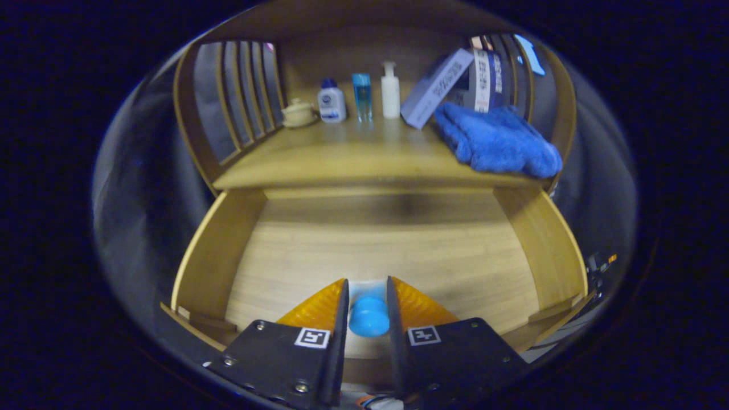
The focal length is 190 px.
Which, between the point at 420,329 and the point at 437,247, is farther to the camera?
the point at 437,247

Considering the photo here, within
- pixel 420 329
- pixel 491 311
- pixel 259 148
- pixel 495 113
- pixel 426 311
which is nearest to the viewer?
pixel 420 329

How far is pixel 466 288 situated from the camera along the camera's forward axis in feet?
0.694

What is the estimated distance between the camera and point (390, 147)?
261 millimetres

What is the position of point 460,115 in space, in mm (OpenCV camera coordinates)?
(131, -158, 209)

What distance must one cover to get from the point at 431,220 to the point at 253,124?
42.7cm

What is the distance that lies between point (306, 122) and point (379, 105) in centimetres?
19.0

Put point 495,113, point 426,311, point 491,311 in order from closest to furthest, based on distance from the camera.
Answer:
point 426,311 < point 491,311 < point 495,113

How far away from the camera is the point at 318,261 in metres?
0.258

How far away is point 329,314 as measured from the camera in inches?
3.65

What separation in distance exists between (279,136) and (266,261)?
11.84 inches

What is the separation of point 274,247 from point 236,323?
164 millimetres

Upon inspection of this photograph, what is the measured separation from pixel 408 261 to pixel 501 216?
0.229m

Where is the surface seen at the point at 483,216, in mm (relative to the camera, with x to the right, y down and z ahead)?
(220, 8, 310)

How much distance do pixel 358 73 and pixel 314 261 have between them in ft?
1.645

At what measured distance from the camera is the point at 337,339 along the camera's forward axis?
0.069 meters

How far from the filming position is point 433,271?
237mm

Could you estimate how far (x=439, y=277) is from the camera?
0.230 metres

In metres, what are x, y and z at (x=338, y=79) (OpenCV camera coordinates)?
(-0.079, -0.397, 0.360)

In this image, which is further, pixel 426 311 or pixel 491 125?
pixel 491 125

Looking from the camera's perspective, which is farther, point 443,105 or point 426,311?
point 443,105

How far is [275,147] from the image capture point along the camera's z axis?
30.2cm

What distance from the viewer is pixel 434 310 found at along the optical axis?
9.2 centimetres
